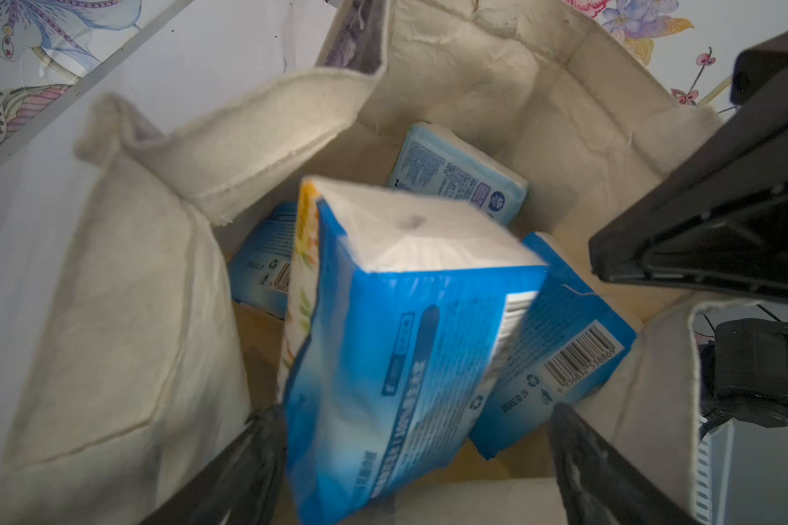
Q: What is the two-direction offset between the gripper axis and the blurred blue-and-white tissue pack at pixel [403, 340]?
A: left 5 mm; up 22 mm
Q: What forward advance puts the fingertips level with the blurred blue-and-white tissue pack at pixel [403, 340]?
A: about 10 mm
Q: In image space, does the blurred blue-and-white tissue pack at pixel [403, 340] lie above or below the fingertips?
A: above
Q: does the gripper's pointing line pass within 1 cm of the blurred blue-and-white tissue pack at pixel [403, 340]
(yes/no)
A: no
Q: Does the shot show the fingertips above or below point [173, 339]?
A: below
